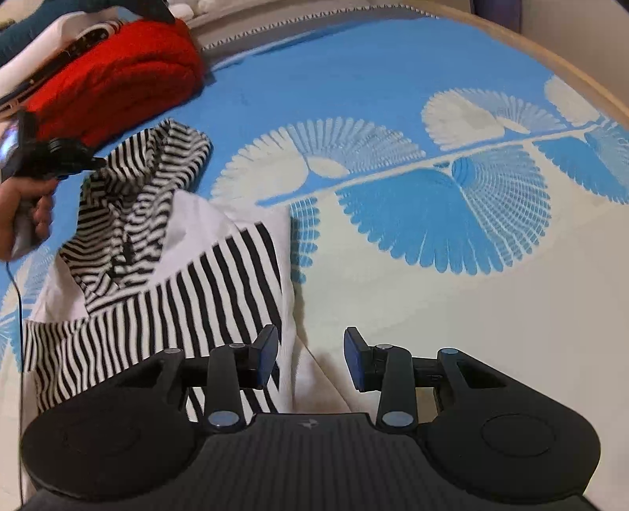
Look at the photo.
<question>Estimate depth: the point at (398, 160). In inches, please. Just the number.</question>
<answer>12.8</answer>
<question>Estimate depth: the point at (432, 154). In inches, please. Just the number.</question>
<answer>12.7</answer>
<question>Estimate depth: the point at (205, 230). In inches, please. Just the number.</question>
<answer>12.3</answer>
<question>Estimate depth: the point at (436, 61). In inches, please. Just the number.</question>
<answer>18.7</answer>
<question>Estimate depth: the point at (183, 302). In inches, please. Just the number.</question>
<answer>10.2</answer>
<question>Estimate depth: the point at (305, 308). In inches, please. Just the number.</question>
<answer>9.7</answer>
